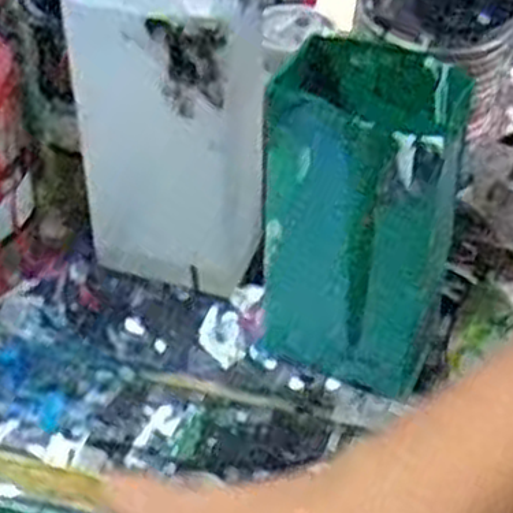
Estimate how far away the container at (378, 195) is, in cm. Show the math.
Edge pixels: (376, 40), (324, 377)
Real size: about 18.1 cm
Size in the image = sqrt((376 - 324)^2 + (377 - 40)^2) = 341 px
Focal length: about 1030 px
Distance = focal length * real size / size in the image = 1030 * 18.1 / 341 = 54.7 cm
